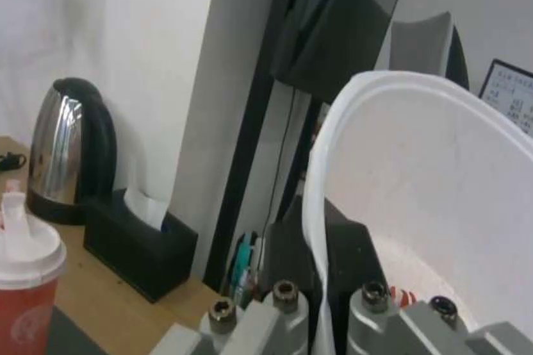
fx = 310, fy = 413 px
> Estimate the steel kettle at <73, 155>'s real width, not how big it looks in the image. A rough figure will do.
Maybe 199mm.
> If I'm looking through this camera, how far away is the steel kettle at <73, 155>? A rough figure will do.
684mm from the camera.
